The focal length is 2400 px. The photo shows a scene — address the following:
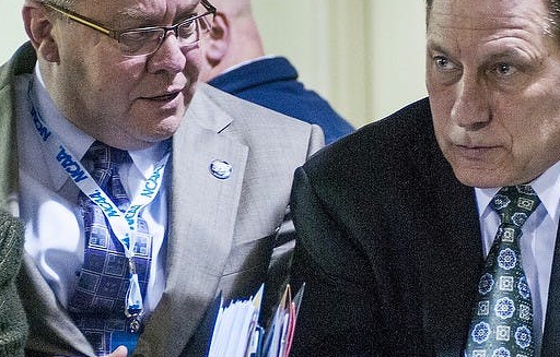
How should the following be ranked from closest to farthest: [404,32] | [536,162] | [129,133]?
[536,162] < [129,133] < [404,32]

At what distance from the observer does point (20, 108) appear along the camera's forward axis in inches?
178

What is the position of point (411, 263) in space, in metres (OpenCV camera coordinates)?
(0.21, 0.13, 3.76)

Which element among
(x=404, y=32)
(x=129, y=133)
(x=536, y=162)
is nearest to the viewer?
(x=536, y=162)

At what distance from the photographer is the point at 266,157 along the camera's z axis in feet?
14.7

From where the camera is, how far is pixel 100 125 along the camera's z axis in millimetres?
4354

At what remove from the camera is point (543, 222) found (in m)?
3.76

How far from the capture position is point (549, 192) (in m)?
3.75

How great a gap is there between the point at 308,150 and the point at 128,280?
558 mm

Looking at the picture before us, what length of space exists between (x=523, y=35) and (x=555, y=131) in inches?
7.6

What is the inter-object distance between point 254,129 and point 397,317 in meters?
0.93

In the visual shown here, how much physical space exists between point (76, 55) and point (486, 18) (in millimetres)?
1066

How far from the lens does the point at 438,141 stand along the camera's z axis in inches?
150

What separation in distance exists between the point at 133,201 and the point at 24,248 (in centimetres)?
32

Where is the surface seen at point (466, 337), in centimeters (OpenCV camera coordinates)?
(29, 25, 370)

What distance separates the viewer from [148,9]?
423 centimetres

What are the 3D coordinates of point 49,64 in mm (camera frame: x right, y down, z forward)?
(-433, -214, 4507)

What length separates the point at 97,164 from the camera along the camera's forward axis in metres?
4.42

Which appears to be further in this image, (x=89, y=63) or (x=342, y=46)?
(x=342, y=46)

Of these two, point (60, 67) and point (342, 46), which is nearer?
point (60, 67)

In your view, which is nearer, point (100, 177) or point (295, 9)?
point (100, 177)

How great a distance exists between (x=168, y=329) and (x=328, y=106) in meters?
2.61

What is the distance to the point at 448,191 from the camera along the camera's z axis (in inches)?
150
